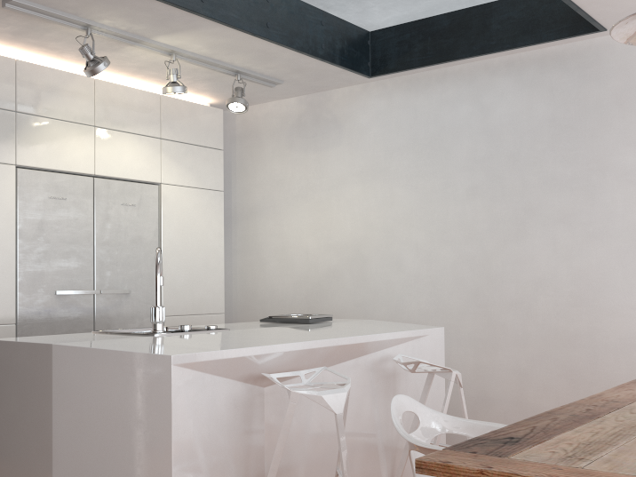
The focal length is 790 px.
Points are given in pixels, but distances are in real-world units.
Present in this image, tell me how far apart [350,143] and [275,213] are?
811 millimetres

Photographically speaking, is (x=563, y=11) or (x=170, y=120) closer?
(x=563, y=11)

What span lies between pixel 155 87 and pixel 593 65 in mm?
2844

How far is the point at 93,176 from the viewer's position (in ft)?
16.3

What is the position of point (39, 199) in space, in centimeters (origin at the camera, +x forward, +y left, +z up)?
(460, 165, 23)

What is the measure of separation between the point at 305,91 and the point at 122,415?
3.36m

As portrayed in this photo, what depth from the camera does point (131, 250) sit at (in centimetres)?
515

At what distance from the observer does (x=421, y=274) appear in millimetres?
5185

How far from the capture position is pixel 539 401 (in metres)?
4.69

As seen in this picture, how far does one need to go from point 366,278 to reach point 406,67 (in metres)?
1.42

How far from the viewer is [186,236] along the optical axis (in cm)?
556

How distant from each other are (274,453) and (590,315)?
229 centimetres

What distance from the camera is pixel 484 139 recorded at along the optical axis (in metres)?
4.97

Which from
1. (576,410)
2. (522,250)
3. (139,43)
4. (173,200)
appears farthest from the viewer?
(173,200)

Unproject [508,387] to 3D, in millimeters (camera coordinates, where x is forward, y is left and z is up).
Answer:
(4806, -1149, -903)

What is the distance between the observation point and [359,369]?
153 inches

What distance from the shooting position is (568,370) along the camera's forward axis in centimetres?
460

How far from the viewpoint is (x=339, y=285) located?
5.56 metres

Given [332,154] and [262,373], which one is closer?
[262,373]

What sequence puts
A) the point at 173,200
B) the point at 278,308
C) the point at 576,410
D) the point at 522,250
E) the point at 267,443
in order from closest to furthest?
the point at 576,410, the point at 267,443, the point at 522,250, the point at 173,200, the point at 278,308

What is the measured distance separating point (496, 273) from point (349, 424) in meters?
1.58

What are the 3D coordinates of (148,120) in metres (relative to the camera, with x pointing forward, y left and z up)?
(5.31, 1.15, 0.80)

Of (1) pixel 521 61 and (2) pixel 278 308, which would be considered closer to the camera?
(1) pixel 521 61
